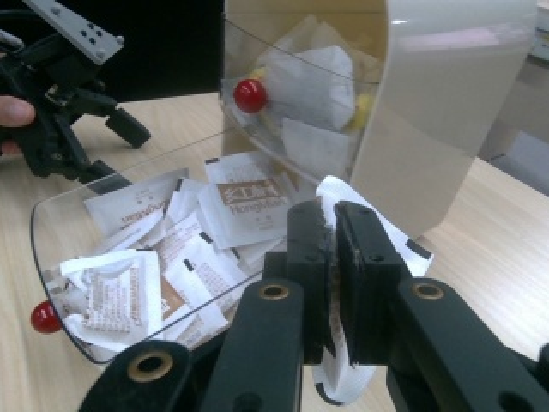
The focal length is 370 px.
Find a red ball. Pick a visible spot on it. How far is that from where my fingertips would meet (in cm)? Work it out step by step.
Where the fingertips would meet: at (322, 227), depth ~ 11.2 cm
Red ball: at (249, 93), depth ~ 19.0 cm
Forward = object depth - fingertip depth = 19.0 - 11.2 = 7.8 cm
Right of the fingertips ~ -3.1 cm
Down from the fingertips ~ -6.4 cm
Total distance = sqrt(forward**2 + right**2 + down**2) = sqrt(7.8**2 + (-3.1)**2 + (-6.4)**2) = 10.6 cm
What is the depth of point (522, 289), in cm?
31.1
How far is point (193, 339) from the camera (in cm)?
18.9
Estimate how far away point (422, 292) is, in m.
0.071
